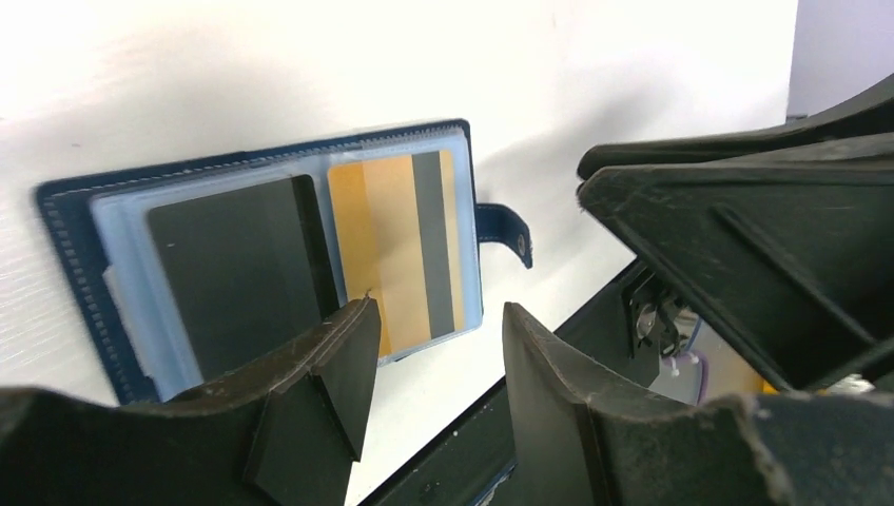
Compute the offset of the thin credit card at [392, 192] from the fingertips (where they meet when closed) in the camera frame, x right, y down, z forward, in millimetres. (-20, -43, 35)
